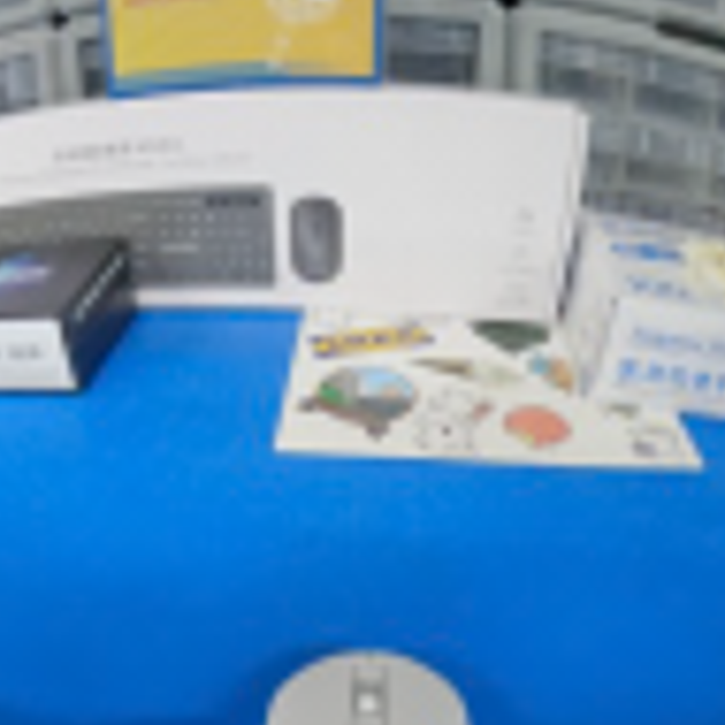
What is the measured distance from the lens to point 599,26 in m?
0.36

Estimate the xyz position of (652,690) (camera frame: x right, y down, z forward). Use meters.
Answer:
(0.103, 0.110, 0.197)

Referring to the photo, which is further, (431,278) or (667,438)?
(431,278)

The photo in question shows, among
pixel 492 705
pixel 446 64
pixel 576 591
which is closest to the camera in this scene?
pixel 492 705

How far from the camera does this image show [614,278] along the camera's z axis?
0.32 m

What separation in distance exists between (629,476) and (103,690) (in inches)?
9.56

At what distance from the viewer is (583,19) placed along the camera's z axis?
1.166ft

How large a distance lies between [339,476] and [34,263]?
0.759 ft

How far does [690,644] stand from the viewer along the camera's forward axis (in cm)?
21.3

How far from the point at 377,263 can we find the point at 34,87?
272 millimetres

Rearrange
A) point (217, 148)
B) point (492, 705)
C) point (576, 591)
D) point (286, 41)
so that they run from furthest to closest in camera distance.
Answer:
point (217, 148), point (286, 41), point (576, 591), point (492, 705)

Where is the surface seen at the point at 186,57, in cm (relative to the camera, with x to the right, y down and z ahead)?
(-9.2, -17.0, 32.7)

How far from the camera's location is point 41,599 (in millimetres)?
226

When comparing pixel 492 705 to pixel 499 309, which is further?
pixel 499 309

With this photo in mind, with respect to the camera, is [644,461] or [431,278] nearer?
[644,461]

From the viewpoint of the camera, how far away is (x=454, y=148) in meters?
0.35

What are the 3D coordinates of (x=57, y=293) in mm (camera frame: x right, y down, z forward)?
(-162, -43, 333)

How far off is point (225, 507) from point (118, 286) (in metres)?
0.17

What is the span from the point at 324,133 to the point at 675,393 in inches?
9.07

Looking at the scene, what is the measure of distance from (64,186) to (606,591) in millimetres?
365

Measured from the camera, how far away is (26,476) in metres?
0.28

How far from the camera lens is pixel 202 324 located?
0.40m

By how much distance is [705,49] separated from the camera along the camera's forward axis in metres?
0.35
